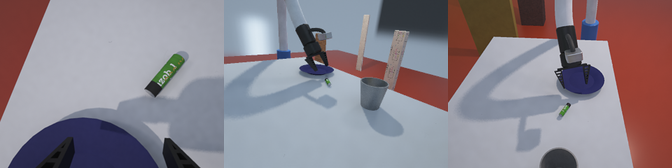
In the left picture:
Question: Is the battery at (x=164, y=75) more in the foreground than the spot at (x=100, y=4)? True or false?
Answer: true

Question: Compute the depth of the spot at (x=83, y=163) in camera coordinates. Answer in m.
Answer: 0.143 meters

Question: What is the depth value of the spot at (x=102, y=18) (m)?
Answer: 0.187 meters

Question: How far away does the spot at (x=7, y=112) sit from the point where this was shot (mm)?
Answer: 175 millimeters

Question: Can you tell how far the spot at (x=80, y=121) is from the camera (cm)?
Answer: 14.2 centimeters

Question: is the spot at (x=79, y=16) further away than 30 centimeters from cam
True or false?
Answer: false

